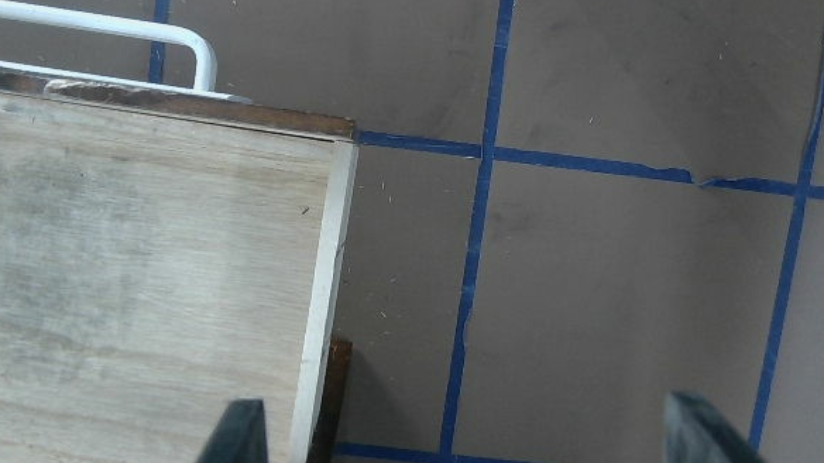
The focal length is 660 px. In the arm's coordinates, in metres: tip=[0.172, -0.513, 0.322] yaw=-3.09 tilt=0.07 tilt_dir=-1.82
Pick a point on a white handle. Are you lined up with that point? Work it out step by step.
White handle: at (47, 16)
Going straight down, the gripper lands at: (420, 232)
Offset right in the picture ≈ -0.190 m
Offset up in the picture ≈ 0.134 m
Picture right, in the arm's axes = (cos(yaw), sin(yaw)) = (cos(-3.09), sin(-3.09)) = (-0.999, -0.052)
Picture up, in the arm's axes = (-sin(yaw), cos(yaw)) = (0.052, -0.999)
Move = offset right × picture right + offset up × picture up = -0.190 × (-0.999, -0.052) + 0.134 × (0.052, -0.999) = (0.197, -0.124) m
Target = tip + move = (0.172, -0.513) + (0.197, -0.124) = (0.369, -0.637) m
Distance to move = √(0.197² + (-0.124)²) = 0.233 m
Lined up (within 0.02 m)? 0.233 ≥ 0.02, so no
